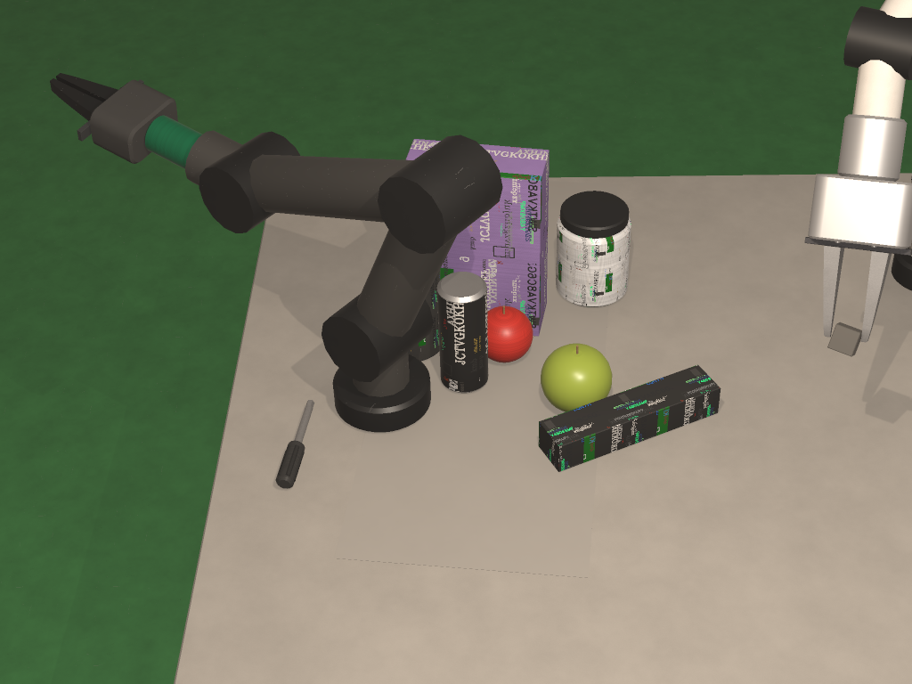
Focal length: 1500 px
Let me know the depth of the cube seen at (845, 339). Answer in a sentence.
=> The depth is 1.45 metres.
Let me know the depth of the screwdriver seen at (294, 452). Answer in a sentence.
=> The depth is 1.56 metres.
Let me know the depth of the surface at (459, 313). Answer in a sentence.
=> The depth is 1.58 metres.
